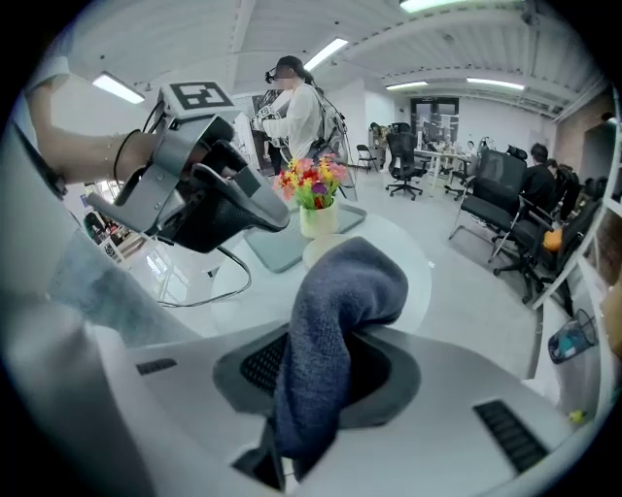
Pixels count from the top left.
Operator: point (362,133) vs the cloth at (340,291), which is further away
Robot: Point (362,133)
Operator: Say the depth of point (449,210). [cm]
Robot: ~161.4 cm
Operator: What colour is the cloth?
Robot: The cloth is dark blue.
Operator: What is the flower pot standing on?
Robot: the round white table
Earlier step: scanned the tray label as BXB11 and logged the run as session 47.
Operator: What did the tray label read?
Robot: The tray label read BXB11.
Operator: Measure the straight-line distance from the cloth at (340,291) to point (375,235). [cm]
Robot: ~31.5 cm
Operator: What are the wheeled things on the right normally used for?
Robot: sitting on
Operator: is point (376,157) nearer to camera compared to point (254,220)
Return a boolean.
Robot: False
